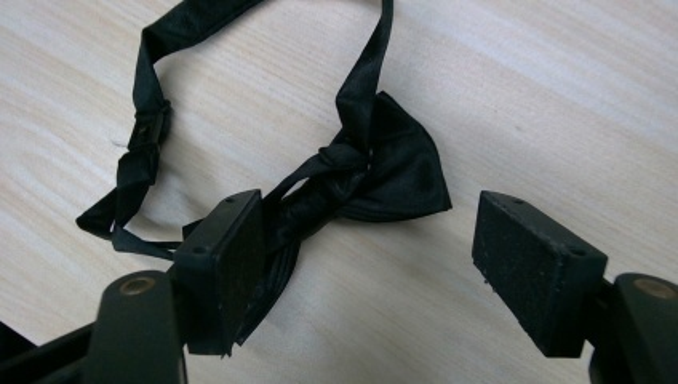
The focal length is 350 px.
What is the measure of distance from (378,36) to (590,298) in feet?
0.320

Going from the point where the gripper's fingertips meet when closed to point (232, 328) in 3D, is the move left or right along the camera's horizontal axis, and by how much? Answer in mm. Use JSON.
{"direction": "left", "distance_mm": 31}

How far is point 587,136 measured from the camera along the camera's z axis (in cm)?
12.6

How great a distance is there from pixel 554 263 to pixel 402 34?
0.102m

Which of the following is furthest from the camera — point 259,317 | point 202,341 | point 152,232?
point 152,232

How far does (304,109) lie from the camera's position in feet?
0.452

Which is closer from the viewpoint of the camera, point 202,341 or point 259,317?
point 202,341

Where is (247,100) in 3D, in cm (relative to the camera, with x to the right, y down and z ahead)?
(-3.7, -3.7, 14.0)

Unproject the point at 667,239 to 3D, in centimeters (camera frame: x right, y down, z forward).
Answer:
(11.7, 1.7, 12.2)

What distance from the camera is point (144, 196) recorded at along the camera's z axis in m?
0.135

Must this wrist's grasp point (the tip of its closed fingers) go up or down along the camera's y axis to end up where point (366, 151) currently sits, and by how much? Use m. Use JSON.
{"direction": "up", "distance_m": 0.018}

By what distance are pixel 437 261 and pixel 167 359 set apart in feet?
0.336

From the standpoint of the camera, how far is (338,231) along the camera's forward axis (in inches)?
5.32

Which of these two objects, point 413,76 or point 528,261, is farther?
point 413,76

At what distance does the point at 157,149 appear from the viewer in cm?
13.8

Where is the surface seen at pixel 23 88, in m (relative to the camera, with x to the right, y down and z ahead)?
(-0.138, -0.045, 0.151)

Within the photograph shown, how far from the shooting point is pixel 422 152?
4.07 inches

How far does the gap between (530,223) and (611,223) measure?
2.98 inches

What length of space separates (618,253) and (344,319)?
0.102 meters

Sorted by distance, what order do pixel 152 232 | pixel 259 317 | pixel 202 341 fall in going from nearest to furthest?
pixel 202 341, pixel 259 317, pixel 152 232

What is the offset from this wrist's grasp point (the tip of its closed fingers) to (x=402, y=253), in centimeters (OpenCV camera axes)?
(1.5, 1.7, 2.0)

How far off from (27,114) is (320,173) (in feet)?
0.463

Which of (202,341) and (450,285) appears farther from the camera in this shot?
(450,285)

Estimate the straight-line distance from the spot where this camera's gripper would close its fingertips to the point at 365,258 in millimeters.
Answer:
29

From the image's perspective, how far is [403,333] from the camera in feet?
0.432

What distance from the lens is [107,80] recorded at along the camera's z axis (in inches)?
5.79

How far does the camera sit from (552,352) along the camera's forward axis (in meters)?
0.069
